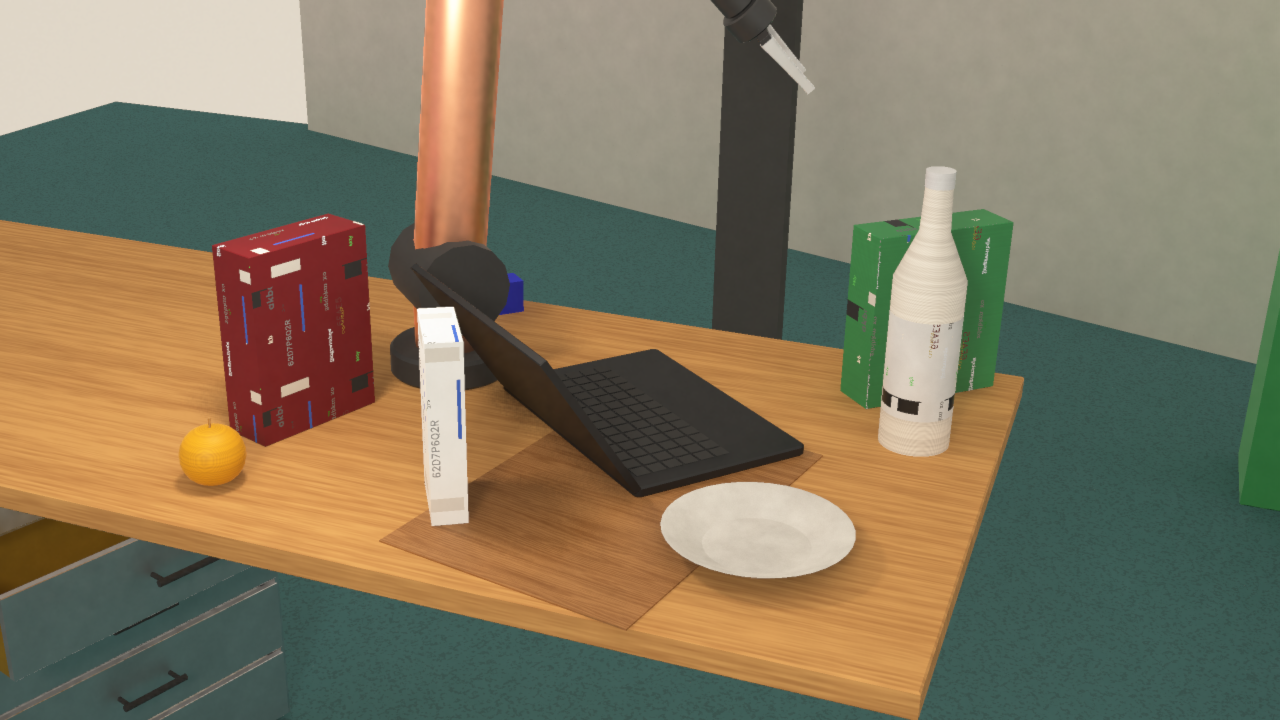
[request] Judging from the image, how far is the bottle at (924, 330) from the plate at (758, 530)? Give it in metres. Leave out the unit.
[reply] 0.28
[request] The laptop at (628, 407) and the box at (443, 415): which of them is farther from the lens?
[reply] laptop
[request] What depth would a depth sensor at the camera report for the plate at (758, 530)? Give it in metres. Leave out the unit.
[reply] 1.35
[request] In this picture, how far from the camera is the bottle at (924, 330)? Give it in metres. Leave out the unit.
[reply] 1.46
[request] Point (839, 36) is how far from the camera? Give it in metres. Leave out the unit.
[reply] 4.81
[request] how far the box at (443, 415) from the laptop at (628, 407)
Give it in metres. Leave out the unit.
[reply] 0.32
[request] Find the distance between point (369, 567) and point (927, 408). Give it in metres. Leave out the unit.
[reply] 0.60
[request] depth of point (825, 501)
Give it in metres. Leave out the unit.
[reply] 1.37
